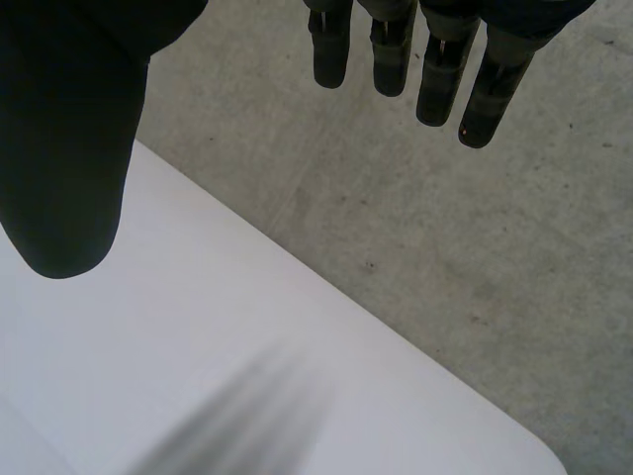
Point [401, 178] is how far from the camera?
691 mm
Distance of point [232, 169] from the lens?
807 mm
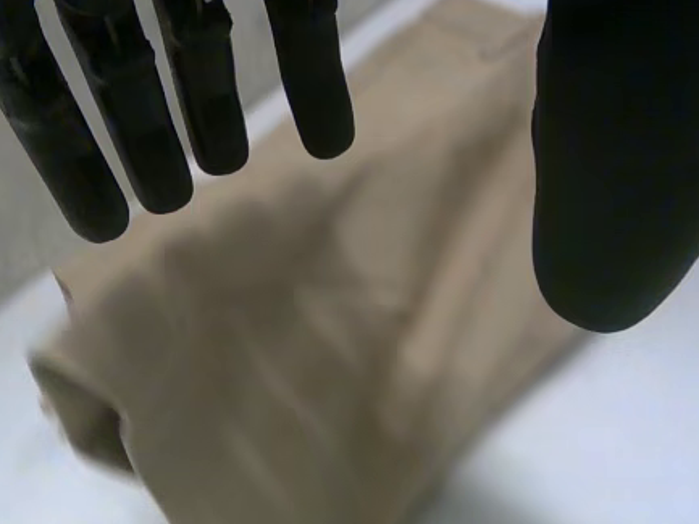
Point [611, 452] is how far from the camera?
385 mm
Distance of point [31, 423] from the lens?
508 mm
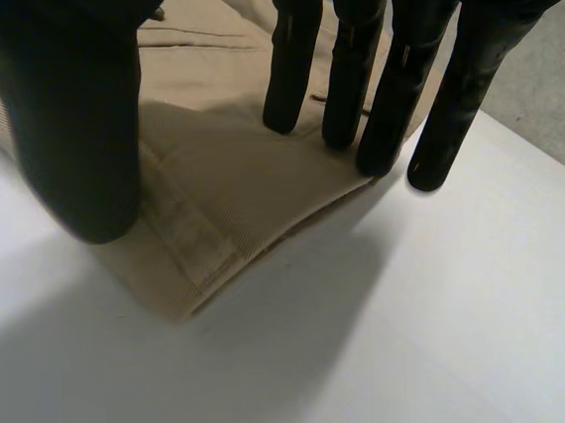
Point [558, 190] is how far from the camera?
472 mm
Distance of point [556, 135] from the lens?
553 mm
